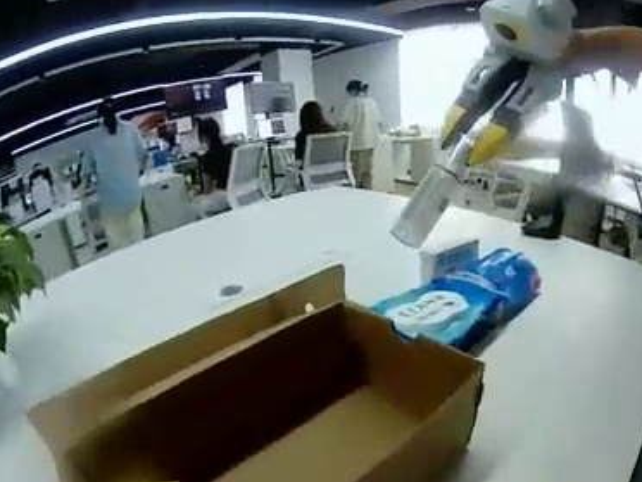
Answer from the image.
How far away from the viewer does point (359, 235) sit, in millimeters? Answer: 800 mm
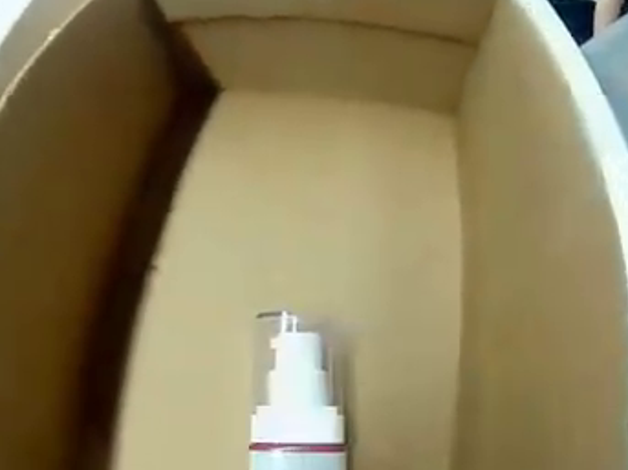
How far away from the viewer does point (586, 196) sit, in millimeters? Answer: 71 mm
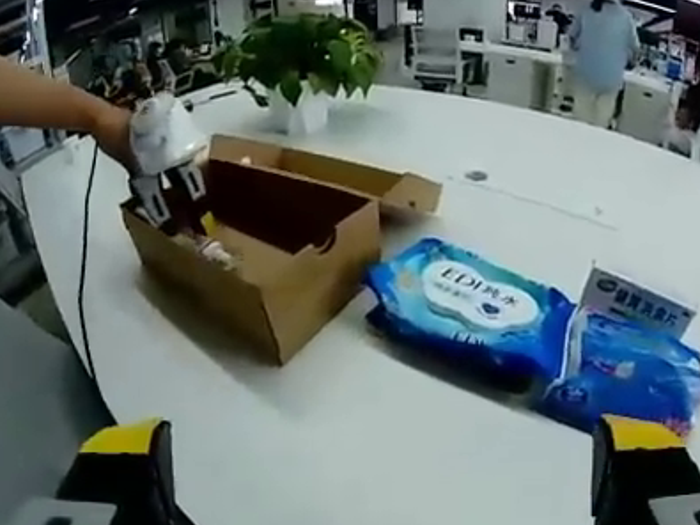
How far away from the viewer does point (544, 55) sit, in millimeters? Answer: 2586 mm
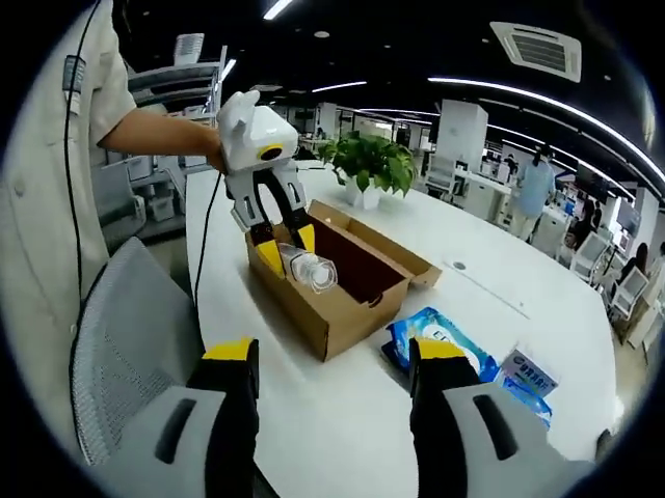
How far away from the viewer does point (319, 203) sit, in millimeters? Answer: 524 mm
